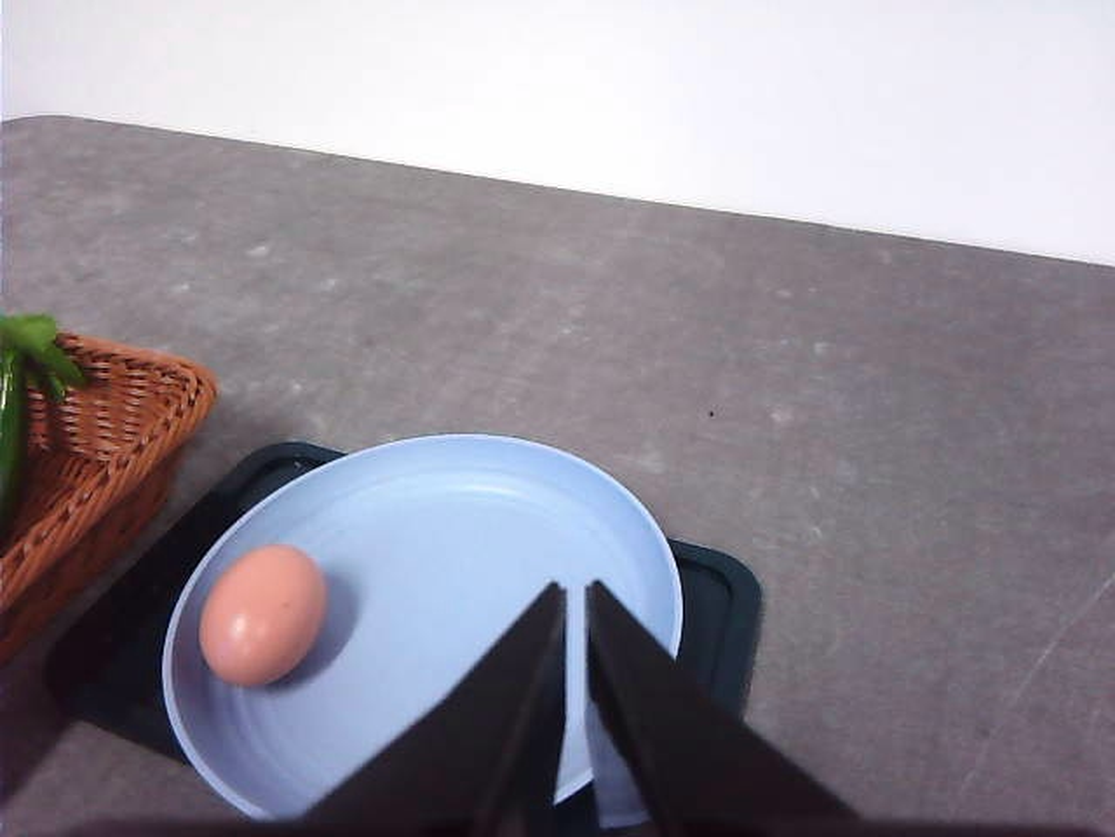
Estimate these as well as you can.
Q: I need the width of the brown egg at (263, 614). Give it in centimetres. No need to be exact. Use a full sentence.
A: The span of the brown egg at (263, 614) from edge to edge is 4 cm.
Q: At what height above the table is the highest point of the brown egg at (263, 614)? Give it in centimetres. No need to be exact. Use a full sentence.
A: The top of the brown egg at (263, 614) is 5 cm above the table.
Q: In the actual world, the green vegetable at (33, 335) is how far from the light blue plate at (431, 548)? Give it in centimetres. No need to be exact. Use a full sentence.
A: The distance from the green vegetable at (33, 335) to the light blue plate at (431, 548) is 22 cm.
